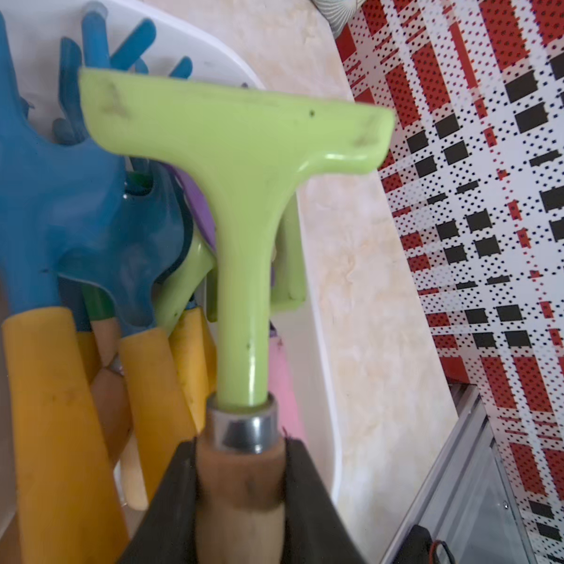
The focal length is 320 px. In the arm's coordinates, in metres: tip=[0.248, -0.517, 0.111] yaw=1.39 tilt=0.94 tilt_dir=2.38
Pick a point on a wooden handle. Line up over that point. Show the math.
Wooden handle: at (68, 504)
Going straight down, the gripper lands at: (130, 420)
Error right in the picture: about -0.044 m
Error up in the picture: about -0.006 m
Picture right, in the arm's axes = (cos(yaw), sin(yaw)) = (cos(1.39), sin(1.39)) = (0.180, 0.984)
Picture up, in the arm's axes = (-sin(yaw), cos(yaw)) = (-0.984, 0.180)
Move = error right * picture right + error up * picture up = -0.044 * (0.180, 0.984) + (-0.006) * (-0.984, 0.180) = (-0.002, -0.044) m
Target = tip + move = (0.248, -0.517) + (-0.002, -0.044) = (0.246, -0.561) m
Length of the move = sqrt((-0.002)^2 + (-0.044)^2) = 0.044 m
Lined up before the move (within 0.02 m)? 0.044 >= 0.02, so no
